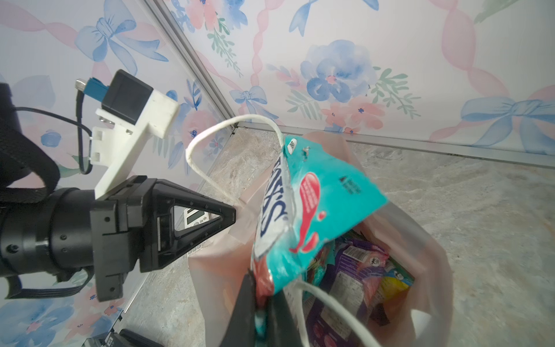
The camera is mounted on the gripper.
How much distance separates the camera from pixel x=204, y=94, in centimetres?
64.7 centimetres
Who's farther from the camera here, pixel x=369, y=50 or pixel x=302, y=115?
pixel x=302, y=115
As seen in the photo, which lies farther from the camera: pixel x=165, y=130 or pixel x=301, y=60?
pixel x=301, y=60
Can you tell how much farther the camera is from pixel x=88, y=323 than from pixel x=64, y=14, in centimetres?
13.7 centimetres
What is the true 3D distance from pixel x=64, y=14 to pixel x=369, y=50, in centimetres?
57.4 centimetres
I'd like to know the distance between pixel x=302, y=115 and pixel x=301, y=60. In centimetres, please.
15.4 centimetres
